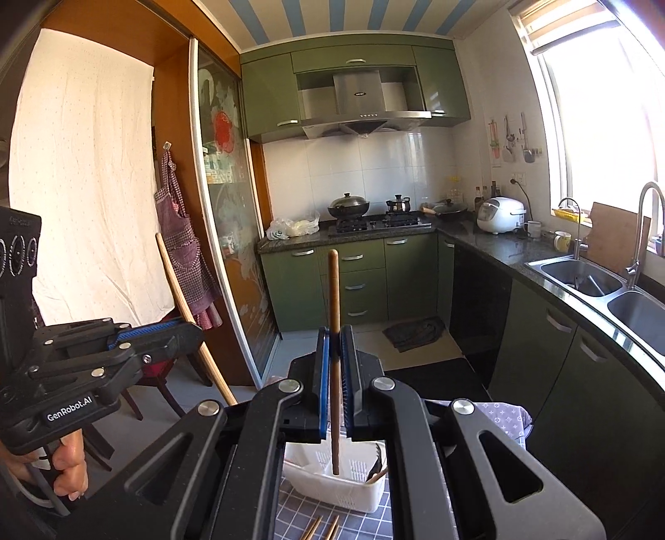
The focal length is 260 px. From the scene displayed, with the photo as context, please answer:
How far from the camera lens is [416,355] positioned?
1.630 metres

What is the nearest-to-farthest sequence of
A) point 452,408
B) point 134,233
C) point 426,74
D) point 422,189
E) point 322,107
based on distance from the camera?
point 452,408
point 134,233
point 426,74
point 322,107
point 422,189

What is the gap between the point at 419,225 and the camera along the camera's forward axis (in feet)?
5.681

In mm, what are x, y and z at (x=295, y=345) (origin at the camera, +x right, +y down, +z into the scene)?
(-279, 564, 1953)

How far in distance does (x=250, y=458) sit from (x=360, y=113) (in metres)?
1.862

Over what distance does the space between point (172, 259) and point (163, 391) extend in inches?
28.96

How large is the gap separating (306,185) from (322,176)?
0.516 ft

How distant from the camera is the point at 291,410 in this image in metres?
0.073

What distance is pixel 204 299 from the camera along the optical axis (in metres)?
1.245

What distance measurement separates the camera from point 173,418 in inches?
48.99

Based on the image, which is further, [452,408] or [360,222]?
[360,222]

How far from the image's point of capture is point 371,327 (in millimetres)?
2007

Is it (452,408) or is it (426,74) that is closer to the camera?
(452,408)

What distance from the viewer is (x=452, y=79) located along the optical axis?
1404mm

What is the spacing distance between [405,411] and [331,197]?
2.188 meters

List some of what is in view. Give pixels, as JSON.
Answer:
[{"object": "darker brown wooden stick", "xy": [335, 316]}]

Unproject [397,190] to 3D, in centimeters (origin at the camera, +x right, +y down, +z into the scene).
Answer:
(58.7, -73.1, 210.3)

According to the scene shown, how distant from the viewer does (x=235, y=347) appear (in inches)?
55.10
